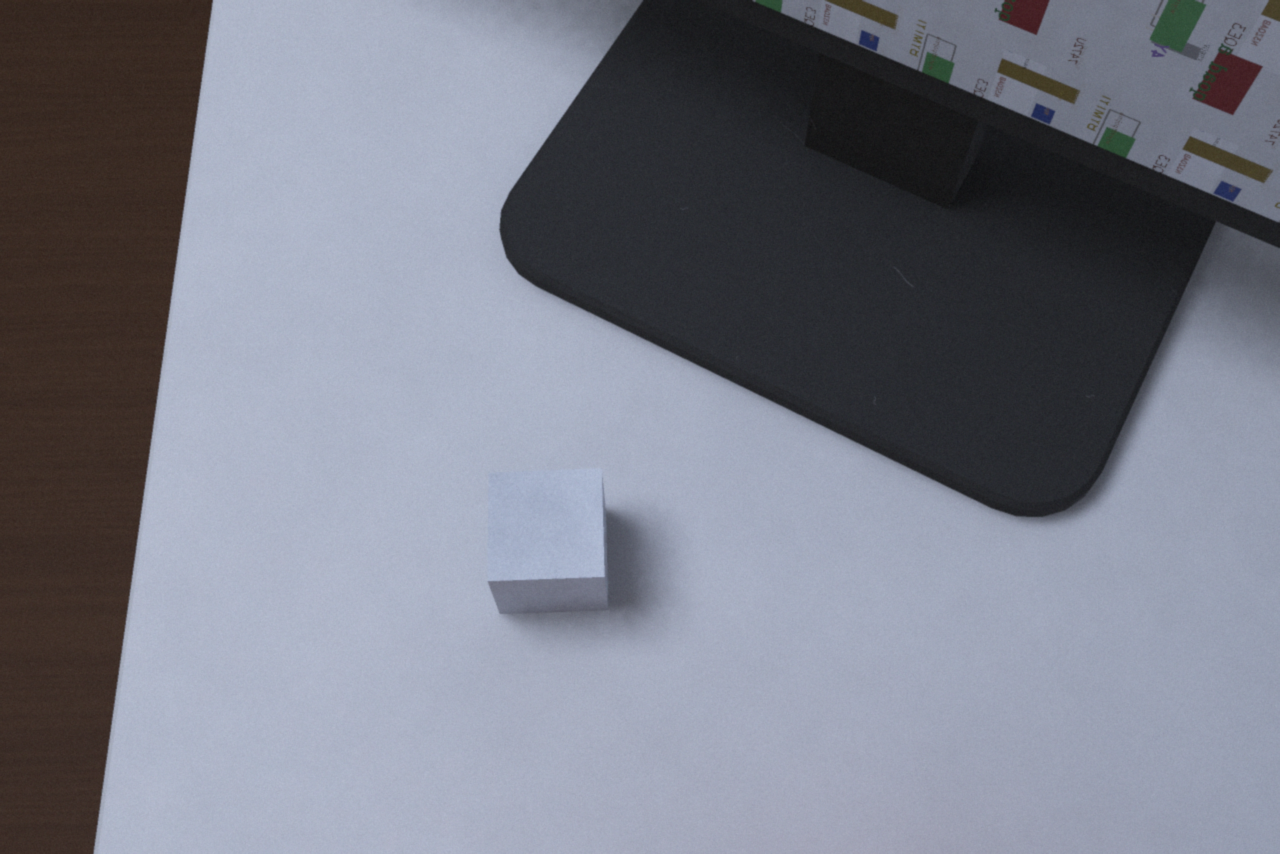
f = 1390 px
Question: How far off is the point at (534, 315) from whoever took this picture?
Answer: 0.477 m

Question: If I'm looking through this camera, how far away is the point at (18, 179)?
Answer: 1.537 m

Question: Give me the depth of the point at (569, 207).
Answer: 0.482 m

Question: What's the z-distance of the point at (756, 373) from the camera?
Answer: 0.456 m

